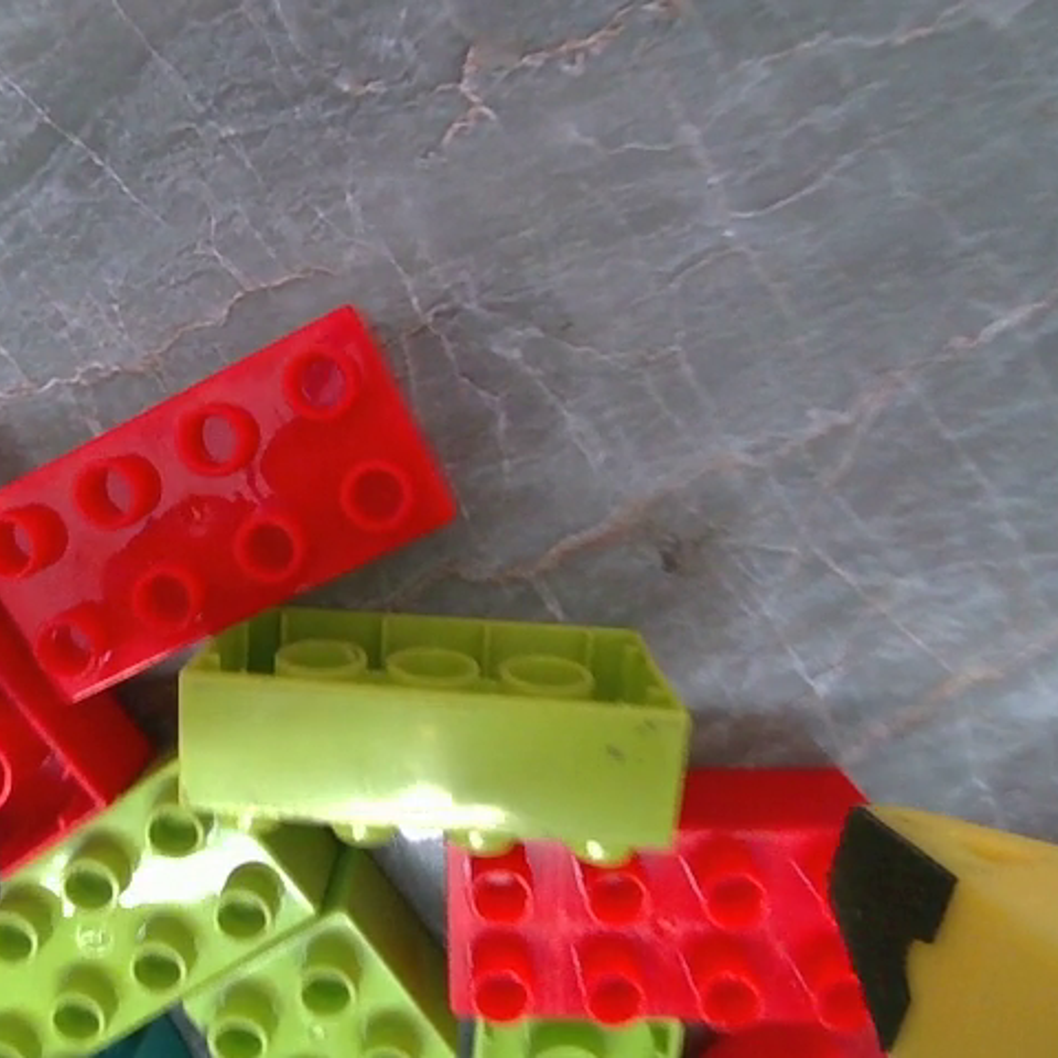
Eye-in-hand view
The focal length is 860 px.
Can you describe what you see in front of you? A pile of red and lime green toy building bricks lies on a grey, veined stone-like surface, with a yellow and black object at the lower right edge.
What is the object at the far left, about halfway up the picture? A red toy building brick
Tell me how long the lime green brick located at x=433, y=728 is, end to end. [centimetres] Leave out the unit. 6.4
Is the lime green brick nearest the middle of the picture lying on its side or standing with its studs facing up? Tilted with its studs facing down
